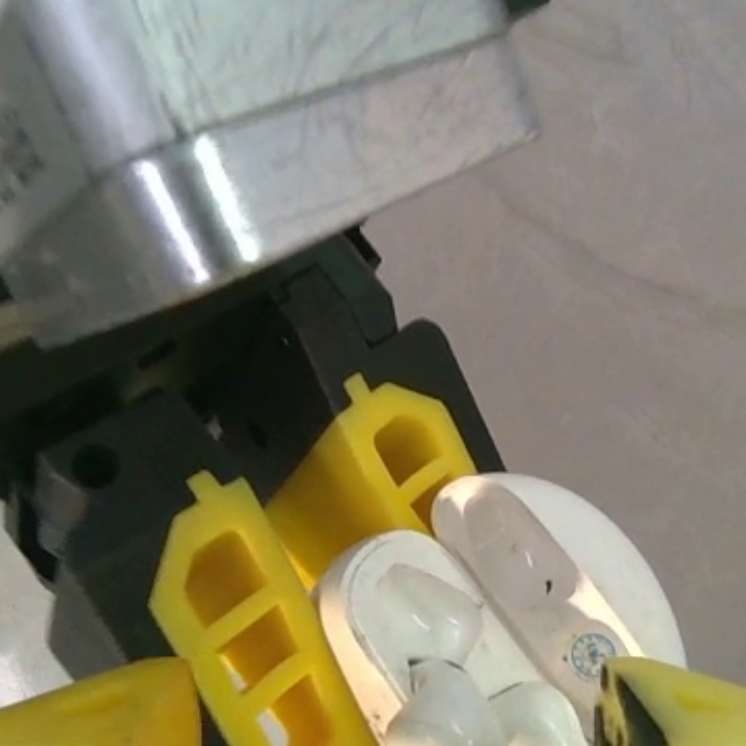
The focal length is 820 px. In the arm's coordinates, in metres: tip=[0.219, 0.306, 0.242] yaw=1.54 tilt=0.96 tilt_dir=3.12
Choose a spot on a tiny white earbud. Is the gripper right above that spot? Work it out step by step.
Tiny white earbud: at (445, 742)
Going straight down, the gripper lands at: (396, 715)
Error right in the picture ≈ 0.006 m
Error up in the picture ≈ -0.003 m
Picture right, in the arm's axes = (cos(yaw), sin(yaw)) = (cos(1.54), sin(1.54)) = (0.031, 1.000)
Picture up, in the arm's axes = (-sin(yaw), cos(yaw)) = (-1.000, 0.031)
Move = error right × picture right + error up × picture up = 0.006 × (0.031, 1.000) + (-0.003) × (-1.000, 0.031) = (0.003, 0.006) m
New position = tip + move = (0.219, 0.306) + (0.003, 0.006) = (0.222, 0.312) m
Distance to move = √(0.003² + 0.006²) = 0.007 m
Lined up (within 0.02 m)? 0.007 < 0.02, so yes
